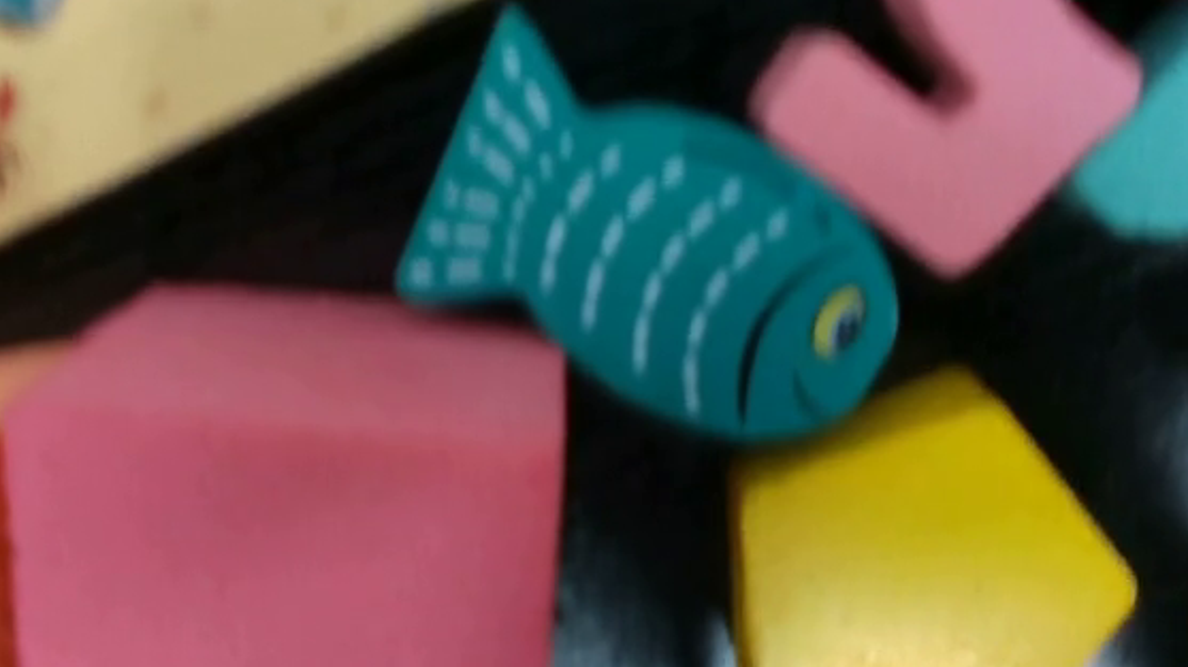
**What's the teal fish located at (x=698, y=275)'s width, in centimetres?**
2.4 centimetres

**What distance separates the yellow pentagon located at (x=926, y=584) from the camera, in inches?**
4.5 inches

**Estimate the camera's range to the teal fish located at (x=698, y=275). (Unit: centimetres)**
10.6 centimetres

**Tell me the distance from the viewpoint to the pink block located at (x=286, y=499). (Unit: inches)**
3.6 inches

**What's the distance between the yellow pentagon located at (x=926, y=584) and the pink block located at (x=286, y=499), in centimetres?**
5.8 centimetres

